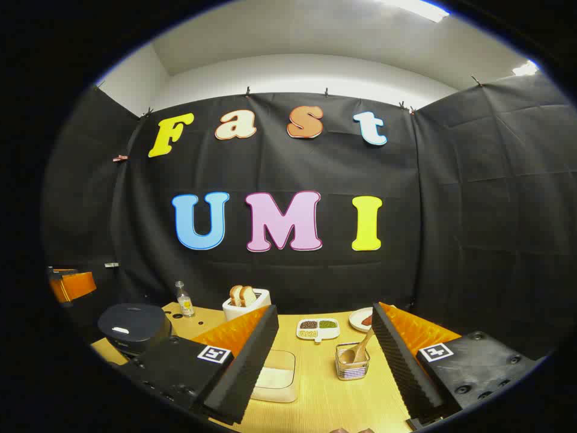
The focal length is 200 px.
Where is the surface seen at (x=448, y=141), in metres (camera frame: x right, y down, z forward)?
(0.985, -0.577, 0.823)

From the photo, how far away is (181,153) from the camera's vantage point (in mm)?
933

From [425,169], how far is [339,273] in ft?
2.963

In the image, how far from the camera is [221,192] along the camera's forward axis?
0.941 meters

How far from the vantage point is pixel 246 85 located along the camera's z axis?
1.042 meters

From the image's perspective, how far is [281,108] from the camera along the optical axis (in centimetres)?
100.9

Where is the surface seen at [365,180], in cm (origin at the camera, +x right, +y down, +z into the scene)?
(41.3, -23.0, 97.6)

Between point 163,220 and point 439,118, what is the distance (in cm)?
192.5

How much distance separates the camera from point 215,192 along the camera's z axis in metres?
0.941

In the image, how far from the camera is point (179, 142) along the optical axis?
0.932m

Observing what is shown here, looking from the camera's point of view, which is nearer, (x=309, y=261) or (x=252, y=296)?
(x=252, y=296)

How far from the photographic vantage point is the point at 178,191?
0.929 meters

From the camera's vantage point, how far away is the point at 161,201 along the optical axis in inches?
35.63

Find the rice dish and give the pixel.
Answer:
[275, 375]

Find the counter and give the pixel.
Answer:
(323, 385)

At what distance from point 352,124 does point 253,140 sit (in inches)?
24.79

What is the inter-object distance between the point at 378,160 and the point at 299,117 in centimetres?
56.4

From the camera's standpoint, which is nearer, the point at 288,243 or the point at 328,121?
the point at 288,243

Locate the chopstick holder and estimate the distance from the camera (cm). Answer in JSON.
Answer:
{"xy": [352, 364], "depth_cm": 29.1}

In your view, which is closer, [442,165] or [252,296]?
[252,296]
